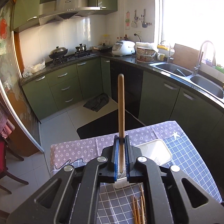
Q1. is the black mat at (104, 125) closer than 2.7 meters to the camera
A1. yes

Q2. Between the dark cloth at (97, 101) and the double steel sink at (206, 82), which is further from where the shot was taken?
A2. the dark cloth

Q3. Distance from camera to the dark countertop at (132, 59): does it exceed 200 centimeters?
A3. no

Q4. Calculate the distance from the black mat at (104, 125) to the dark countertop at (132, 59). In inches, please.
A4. 36.4 inches

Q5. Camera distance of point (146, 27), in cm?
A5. 112.3 centimeters

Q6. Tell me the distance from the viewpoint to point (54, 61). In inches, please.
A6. 53.8 inches

